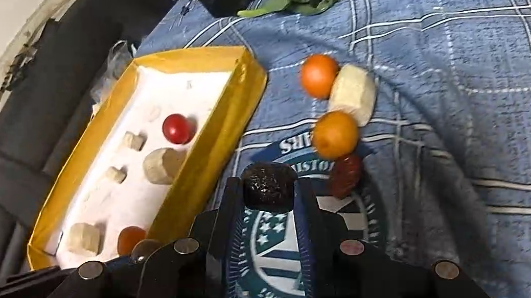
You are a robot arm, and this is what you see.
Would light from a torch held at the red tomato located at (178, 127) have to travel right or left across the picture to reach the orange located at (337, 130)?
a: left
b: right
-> b
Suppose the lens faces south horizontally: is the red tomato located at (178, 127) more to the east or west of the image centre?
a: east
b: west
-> a
